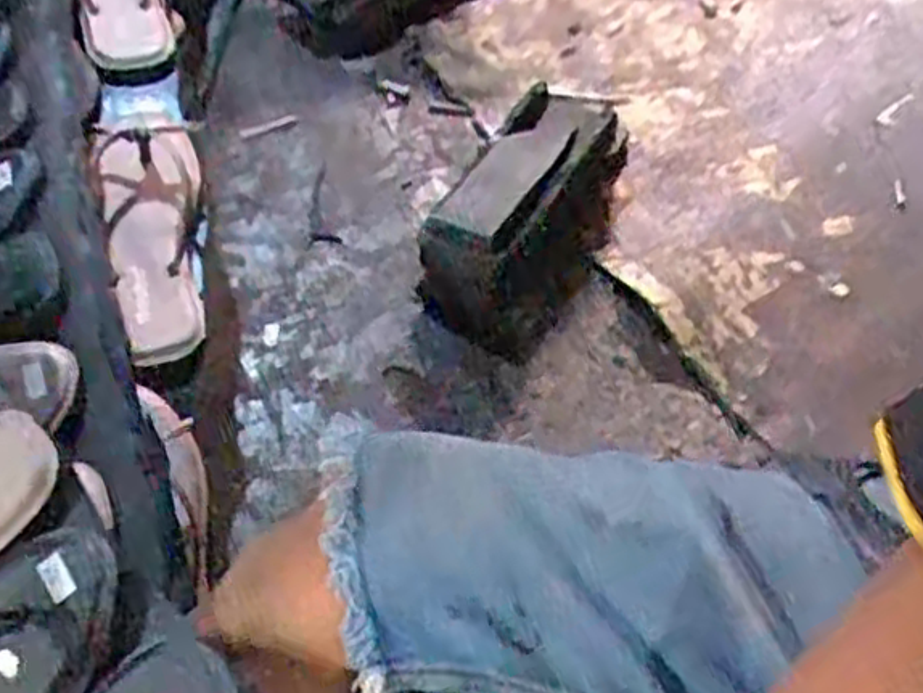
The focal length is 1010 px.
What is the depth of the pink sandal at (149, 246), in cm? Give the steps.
Endpoints: (140, 126), (179, 361)
True size ≈ 17.0 cm
Size in the image = √((179 − 140)² + (361 − 126)²) = 238 px
Depth = focal length × true size ÷ size in the image = 1010 × 17.0 ÷ 238 = 72.1 cm
